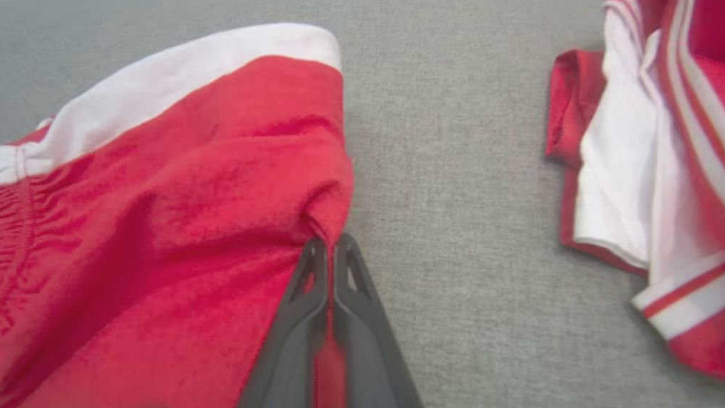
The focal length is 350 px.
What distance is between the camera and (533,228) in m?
0.148

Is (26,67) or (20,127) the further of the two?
(26,67)

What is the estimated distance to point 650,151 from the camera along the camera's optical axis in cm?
14.4

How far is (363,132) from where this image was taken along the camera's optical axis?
0.179 meters

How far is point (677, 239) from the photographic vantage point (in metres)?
0.131

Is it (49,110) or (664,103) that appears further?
(49,110)

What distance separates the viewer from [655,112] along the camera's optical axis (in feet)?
0.490

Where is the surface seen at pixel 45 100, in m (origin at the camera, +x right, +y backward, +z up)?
(-0.208, -0.207, 0.069)

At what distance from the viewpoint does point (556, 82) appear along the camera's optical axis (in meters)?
0.191

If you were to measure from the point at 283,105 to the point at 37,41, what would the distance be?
28.9 cm

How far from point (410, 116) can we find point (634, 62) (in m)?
0.097

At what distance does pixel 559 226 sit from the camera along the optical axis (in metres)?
0.149

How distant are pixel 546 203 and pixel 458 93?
0.076 meters

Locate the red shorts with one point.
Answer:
[152, 214]

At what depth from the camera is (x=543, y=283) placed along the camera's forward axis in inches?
5.37

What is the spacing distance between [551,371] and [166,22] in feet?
1.057

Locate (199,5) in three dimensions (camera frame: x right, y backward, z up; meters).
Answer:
(-0.133, -0.275, 0.162)
